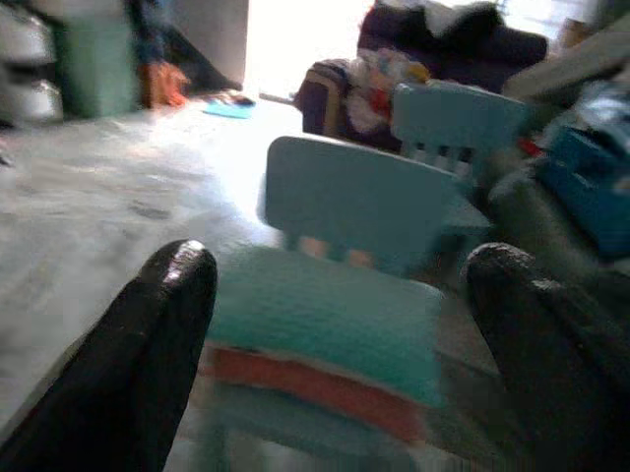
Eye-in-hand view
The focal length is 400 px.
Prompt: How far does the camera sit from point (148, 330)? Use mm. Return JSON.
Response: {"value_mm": 65}

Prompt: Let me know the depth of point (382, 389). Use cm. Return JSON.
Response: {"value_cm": 63.0}

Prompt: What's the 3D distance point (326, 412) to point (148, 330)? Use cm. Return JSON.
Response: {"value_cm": 68.2}

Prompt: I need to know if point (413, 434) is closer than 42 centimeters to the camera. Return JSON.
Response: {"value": false}

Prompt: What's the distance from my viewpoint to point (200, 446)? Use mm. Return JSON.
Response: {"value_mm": 759}

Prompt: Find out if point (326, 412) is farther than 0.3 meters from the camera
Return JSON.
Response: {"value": true}

